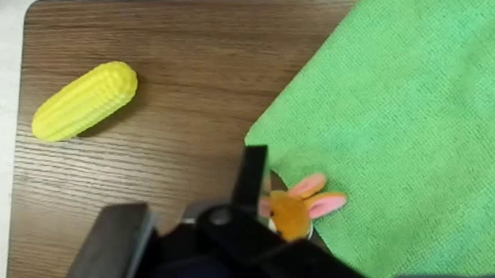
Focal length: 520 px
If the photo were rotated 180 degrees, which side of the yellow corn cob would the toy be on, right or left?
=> left
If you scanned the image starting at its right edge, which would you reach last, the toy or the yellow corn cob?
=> the yellow corn cob
